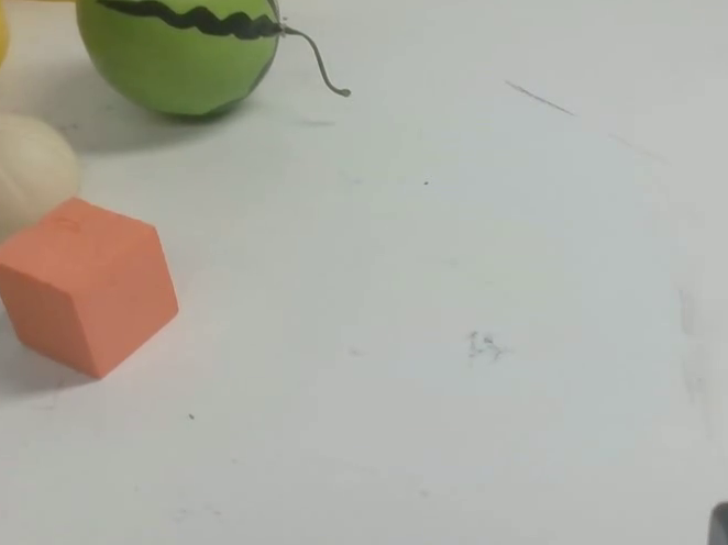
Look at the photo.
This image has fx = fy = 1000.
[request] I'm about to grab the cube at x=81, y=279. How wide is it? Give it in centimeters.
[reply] ~5 centimeters
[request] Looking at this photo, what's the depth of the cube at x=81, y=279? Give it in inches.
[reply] ~11 inches
